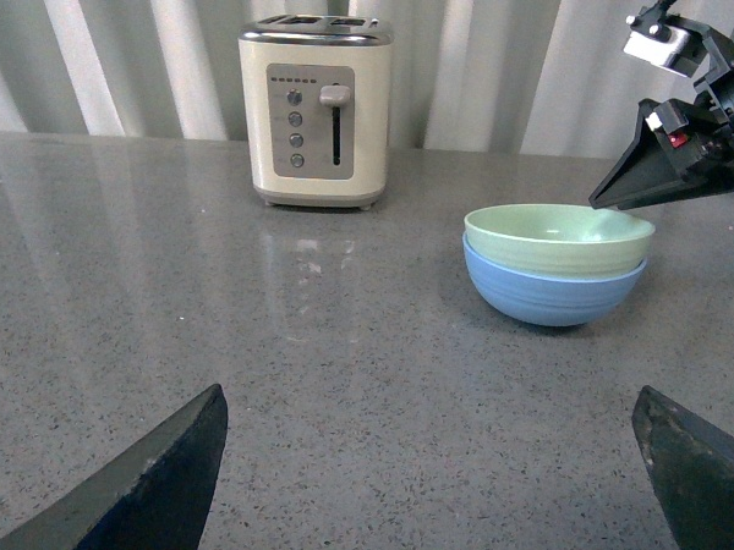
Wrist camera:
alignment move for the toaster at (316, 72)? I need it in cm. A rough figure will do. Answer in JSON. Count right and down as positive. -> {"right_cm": -7, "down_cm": -3}
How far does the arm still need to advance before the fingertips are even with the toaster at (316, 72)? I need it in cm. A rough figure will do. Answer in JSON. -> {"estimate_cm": 44}
